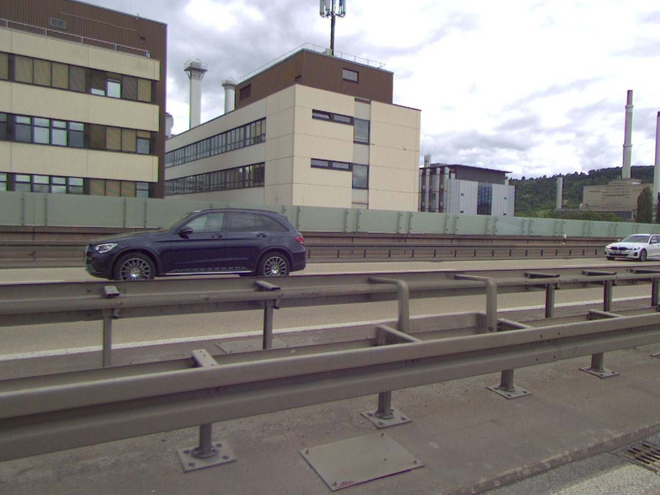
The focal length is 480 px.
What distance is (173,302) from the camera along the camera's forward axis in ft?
14.2

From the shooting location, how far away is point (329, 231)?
452 inches

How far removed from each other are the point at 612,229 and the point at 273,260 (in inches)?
1169

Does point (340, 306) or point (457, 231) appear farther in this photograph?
point (457, 231)

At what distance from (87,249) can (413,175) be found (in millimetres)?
36646

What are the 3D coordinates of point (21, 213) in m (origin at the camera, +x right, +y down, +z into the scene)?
(-9.78, -1.04, 15.58)

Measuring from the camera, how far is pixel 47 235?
580 inches

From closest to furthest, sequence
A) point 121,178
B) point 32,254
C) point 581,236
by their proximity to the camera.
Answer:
point 32,254, point 581,236, point 121,178

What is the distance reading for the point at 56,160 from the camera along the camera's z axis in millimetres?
37910

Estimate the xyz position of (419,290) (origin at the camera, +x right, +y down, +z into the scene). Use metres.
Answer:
(1.07, 0.49, 5.71)

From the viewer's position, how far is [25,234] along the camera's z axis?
616 inches

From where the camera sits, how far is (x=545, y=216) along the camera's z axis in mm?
28483

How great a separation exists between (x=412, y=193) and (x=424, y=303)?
1644 inches

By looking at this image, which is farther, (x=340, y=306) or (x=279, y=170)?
(x=279, y=170)

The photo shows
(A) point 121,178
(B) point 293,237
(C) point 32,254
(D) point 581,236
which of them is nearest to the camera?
(B) point 293,237

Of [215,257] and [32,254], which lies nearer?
[215,257]

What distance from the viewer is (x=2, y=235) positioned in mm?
15357

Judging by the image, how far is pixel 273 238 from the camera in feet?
35.5

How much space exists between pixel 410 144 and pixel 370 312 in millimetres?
43094

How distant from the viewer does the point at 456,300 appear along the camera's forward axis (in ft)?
26.5

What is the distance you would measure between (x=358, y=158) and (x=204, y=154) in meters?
22.6

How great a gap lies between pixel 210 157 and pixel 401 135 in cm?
2322

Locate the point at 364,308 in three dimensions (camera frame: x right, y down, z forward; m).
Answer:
(0.52, 0.87, 7.15)
